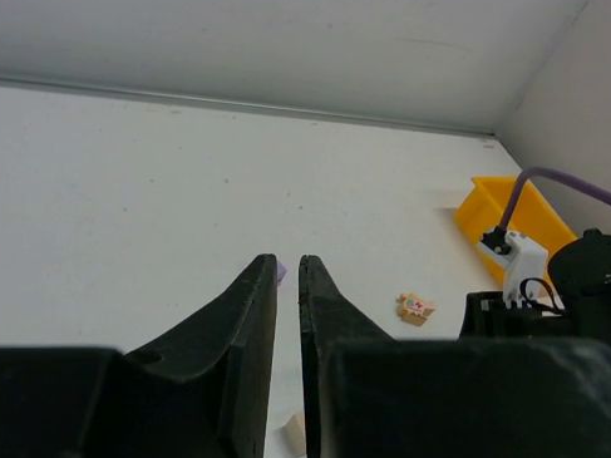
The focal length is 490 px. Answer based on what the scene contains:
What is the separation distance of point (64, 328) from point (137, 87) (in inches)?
16.89

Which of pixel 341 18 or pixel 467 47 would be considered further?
pixel 467 47

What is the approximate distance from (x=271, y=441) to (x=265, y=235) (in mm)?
245

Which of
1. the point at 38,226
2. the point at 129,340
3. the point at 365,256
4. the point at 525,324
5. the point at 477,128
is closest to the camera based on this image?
the point at 525,324

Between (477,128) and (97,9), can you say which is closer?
(97,9)

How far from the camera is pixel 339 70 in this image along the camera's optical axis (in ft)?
2.734

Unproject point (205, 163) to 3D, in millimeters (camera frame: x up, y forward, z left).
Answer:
(88, 658, 135)

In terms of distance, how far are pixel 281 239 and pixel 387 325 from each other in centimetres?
16.3

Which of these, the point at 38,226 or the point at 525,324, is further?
the point at 38,226

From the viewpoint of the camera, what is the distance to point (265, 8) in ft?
2.340

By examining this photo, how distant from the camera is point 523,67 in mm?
959

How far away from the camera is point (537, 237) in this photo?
0.764m

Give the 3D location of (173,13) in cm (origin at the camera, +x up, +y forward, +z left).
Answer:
(30.5, 67.8, 18.6)

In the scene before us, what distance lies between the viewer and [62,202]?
1.770ft

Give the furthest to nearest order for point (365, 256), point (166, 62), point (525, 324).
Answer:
1. point (166, 62)
2. point (365, 256)
3. point (525, 324)

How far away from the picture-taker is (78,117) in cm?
63.8

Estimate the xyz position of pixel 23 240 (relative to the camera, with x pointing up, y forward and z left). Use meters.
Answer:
(-0.011, 0.493, 0.286)

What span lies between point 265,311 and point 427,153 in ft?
2.584

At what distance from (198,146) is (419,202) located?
34.2 cm

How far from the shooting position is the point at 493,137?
1044 millimetres

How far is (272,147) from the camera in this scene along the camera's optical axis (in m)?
0.731

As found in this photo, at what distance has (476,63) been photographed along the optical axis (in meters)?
0.916

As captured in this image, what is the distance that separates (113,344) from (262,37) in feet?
1.675
